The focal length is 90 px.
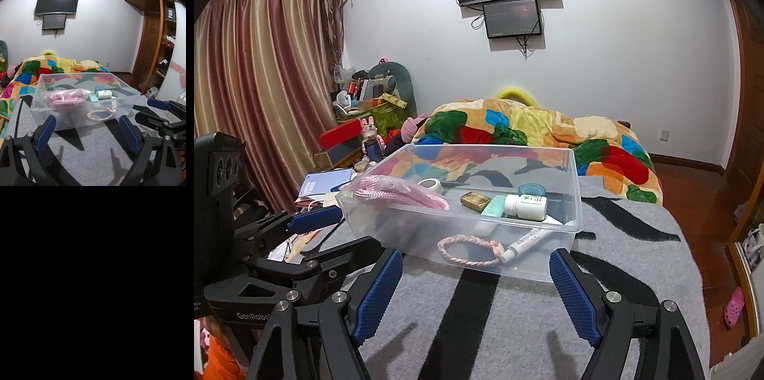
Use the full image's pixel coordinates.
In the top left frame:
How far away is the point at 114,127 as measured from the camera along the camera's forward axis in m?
0.201

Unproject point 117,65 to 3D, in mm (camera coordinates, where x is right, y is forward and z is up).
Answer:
(660, 2163, 717)

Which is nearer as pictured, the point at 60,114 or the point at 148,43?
the point at 60,114

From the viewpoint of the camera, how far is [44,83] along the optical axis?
0.243 metres

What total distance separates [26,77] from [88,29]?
1.453 meters

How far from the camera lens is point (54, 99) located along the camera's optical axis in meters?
0.128

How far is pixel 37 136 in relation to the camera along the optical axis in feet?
0.194

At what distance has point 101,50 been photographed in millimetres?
1751

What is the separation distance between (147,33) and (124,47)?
0.760 metres

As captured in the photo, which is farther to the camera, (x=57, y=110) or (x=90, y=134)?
(x=90, y=134)

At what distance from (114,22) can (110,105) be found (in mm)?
2009

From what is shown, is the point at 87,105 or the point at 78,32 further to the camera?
the point at 78,32

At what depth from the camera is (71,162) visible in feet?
0.382

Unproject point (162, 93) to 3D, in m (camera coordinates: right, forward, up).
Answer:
(1.072, 1.036, -0.012)

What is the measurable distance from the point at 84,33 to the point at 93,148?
5.760 ft

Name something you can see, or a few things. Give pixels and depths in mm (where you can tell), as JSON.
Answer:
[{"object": "white pill bottle", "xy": [104, 94], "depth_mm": 279}, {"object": "colourful quilt", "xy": [53, 68], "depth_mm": 670}, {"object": "wooden door", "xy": [147, 42], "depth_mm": 1592}, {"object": "clear plastic bin", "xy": [125, 109]}, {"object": "mint tube", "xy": [92, 97], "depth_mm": 278}, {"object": "bagged pink rope", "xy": [66, 97]}]

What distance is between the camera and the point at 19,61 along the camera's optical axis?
1.139m

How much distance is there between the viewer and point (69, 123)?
169 mm
